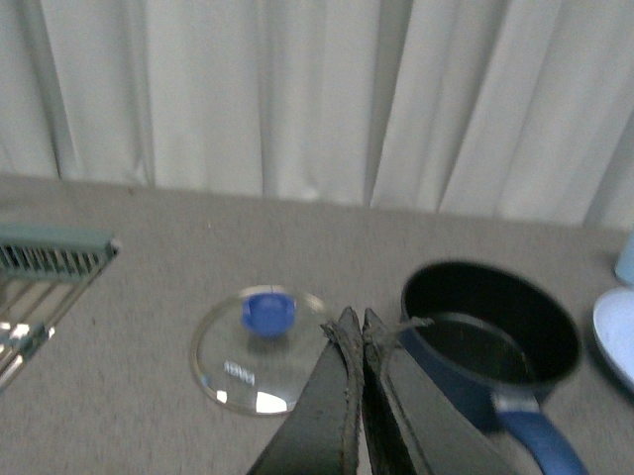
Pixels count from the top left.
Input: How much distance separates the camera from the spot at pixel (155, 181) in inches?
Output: I'd say 29.2 inches.
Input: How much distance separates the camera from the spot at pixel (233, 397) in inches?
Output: I'd say 15.2 inches.
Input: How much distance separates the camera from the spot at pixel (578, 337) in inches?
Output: I'd say 14.7 inches.
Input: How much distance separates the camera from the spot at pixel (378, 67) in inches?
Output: I'd say 23.5 inches.
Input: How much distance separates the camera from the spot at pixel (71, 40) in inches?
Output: I'd say 23.5 inches.
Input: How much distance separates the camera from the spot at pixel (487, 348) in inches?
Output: I'd say 18.0 inches.
